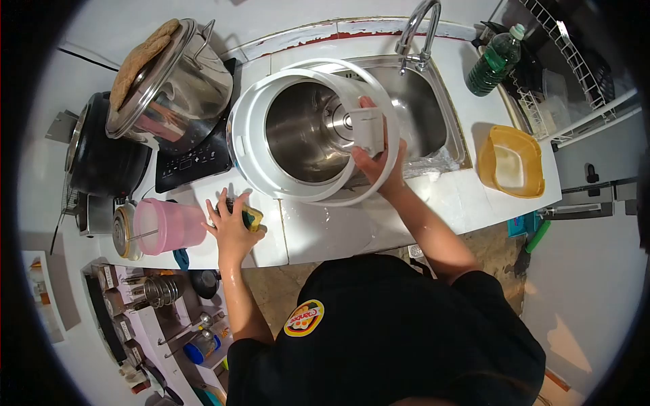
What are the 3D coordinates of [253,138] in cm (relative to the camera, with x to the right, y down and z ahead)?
(-14.7, -11.0, 34.8)

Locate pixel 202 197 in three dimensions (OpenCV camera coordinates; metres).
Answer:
(-0.342, -0.005, 0.466)

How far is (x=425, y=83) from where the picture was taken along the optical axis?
18.86 inches

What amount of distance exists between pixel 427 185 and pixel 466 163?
0.397 feet

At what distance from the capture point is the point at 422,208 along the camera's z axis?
0.299 metres

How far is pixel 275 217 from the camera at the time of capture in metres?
0.444

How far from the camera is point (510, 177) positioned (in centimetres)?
38.7

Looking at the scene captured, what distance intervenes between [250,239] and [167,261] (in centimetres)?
76.2

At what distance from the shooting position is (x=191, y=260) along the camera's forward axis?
454 mm

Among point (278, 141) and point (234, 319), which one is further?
point (278, 141)

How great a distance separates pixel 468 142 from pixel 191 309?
5.725 feet

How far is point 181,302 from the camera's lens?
0.862 m

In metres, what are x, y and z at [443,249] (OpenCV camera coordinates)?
(0.173, 0.079, 0.289)

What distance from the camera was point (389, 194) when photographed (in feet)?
1.000

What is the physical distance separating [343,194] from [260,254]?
22.9cm

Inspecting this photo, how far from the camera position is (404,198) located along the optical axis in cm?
30.1

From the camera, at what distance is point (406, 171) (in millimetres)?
426

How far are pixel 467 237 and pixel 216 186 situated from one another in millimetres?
1452

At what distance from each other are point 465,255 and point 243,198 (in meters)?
0.433
